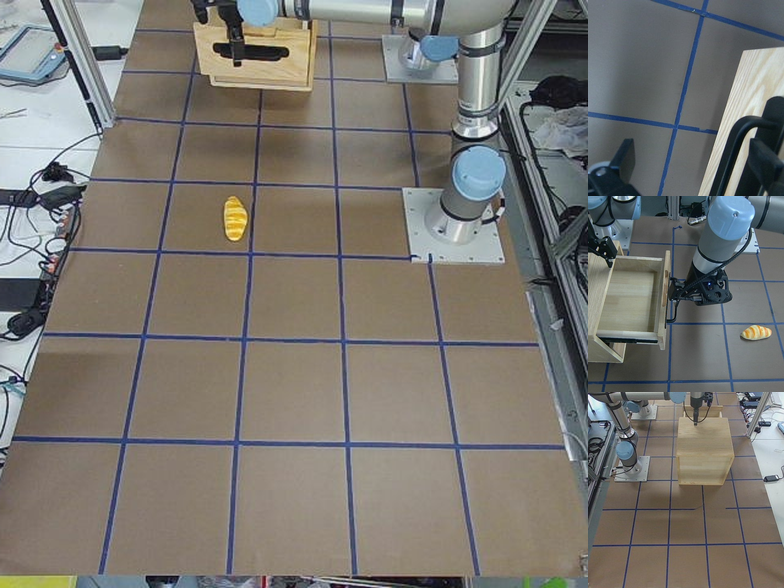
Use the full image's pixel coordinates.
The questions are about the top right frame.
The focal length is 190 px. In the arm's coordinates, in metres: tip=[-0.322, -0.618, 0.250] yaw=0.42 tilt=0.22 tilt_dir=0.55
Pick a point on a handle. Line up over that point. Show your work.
Handle: pixel (740, 139)
Spot straight below the gripper: (660, 96)
Error right in the image ≈ 0.038 m
Error up in the image ≈ 0.005 m (as if seen from straight overhead; perspective puts the point's pixel below the landing spot)
Image right, in the arm's axes = (cos(yaw), sin(yaw)) = (cos(0.42), sin(0.42)) = (0.913, 0.408)
Image up, in the arm's axes = (-sin(yaw), cos(yaw)) = (-0.408, 0.913)
Move = error right * image right + error up * image up = 0.038 * (0.913, 0.408) + 0.005 * (-0.408, 0.913) = (0.033, 0.020) m
Goal = tip + move = (-0.322, -0.618) + (0.033, 0.020) = (-0.289, -0.598) m
Distance to move = sqrt(0.033^2 + 0.020^2) = 0.039 m
Lined up already (within 0.02 m)? 0.039 >= 0.02, so no
